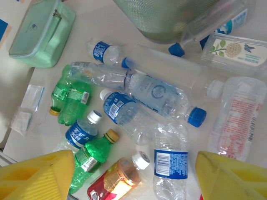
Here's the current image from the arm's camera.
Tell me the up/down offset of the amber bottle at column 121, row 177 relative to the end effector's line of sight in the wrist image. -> You need 179 millimetres down.
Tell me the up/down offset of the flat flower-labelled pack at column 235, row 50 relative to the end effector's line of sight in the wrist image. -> You need 28 millimetres up.
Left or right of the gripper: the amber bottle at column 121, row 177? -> My answer: left.
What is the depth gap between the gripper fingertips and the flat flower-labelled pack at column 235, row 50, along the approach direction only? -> Something like 193 millimetres.
